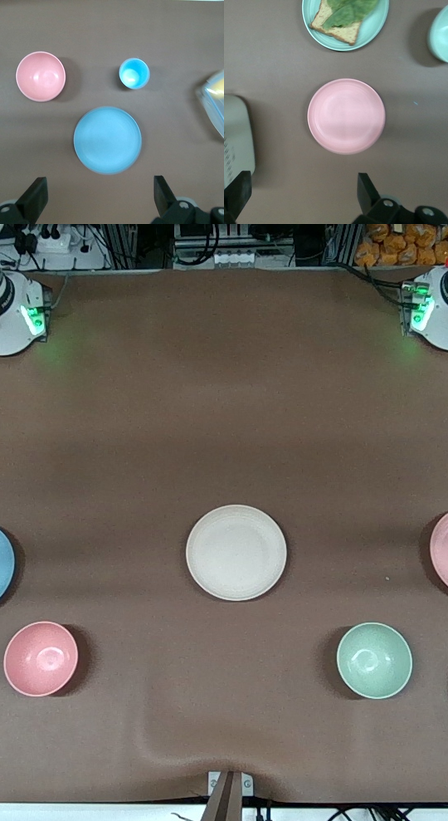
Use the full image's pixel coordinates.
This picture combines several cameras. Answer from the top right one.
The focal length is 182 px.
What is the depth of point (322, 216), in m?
0.56
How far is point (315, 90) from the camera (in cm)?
48.7
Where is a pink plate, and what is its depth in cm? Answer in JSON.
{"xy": [346, 115], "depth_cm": 48.9}
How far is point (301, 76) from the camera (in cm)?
48.2
